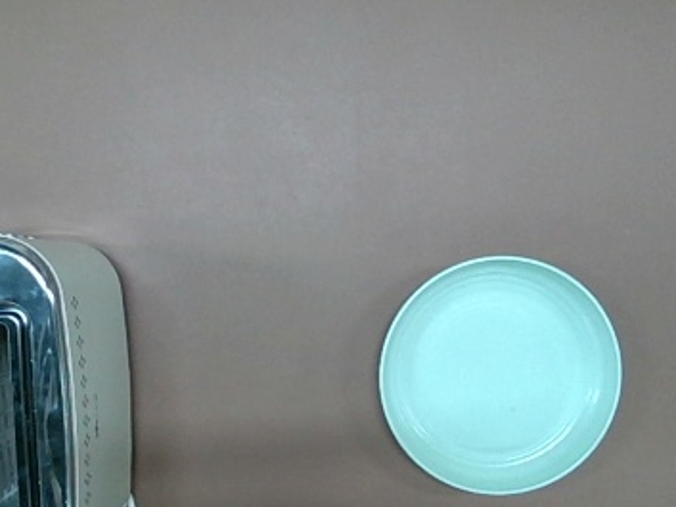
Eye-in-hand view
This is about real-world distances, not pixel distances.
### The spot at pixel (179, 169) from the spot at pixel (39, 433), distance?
roughly 26.5 centimetres

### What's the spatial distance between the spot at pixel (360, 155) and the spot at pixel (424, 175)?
roughly 5.5 centimetres

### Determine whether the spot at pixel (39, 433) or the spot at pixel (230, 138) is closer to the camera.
the spot at pixel (39, 433)

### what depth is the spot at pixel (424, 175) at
roughly 63.6 centimetres

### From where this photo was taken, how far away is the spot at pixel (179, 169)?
roughly 62.5 centimetres

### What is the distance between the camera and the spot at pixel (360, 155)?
roughly 63.4 centimetres

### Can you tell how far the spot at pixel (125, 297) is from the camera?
roughly 62.1 centimetres

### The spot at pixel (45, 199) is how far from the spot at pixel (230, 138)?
roughly 16.7 centimetres

